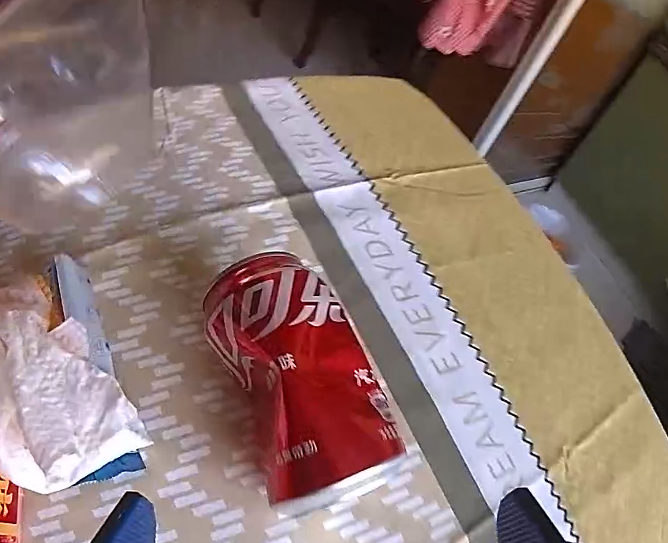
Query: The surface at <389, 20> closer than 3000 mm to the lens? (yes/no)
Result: yes
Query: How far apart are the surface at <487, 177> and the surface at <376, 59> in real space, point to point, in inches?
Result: 74.8 in
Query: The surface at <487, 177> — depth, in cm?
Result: 44.5 cm
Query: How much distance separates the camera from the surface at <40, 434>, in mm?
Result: 158 mm
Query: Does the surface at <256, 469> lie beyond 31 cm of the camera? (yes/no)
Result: no
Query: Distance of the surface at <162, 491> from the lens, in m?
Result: 0.207 m
